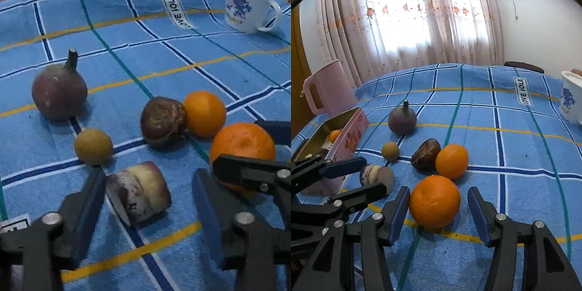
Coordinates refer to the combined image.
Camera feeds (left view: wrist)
Prompt: Width across the dark wrinkled fruit seen at x=163, y=122, please. I need it in centimeters. Answer in a sentence.
Response: From the image, the width of the dark wrinkled fruit seen at x=163, y=122 is estimated at 3.5 cm.

Prompt: Which object, the white mug seen at x=251, y=3 or the small yellow-brown fruit seen at x=94, y=146, has more distance to the camera? Answer in a sentence.
Response: Of the white mug seen at x=251, y=3 and the small yellow-brown fruit seen at x=94, y=146, the one farther from the camera is the white mug.

Prompt: Tell which is farther away: the purple stemmed fruit seen at x=59, y=92 or the blue checked tablecloth seen at x=231, y=54. Answer in a sentence.
Response: Of the purple stemmed fruit seen at x=59, y=92 and the blue checked tablecloth seen at x=231, y=54, the camera is farther from the blue checked tablecloth.

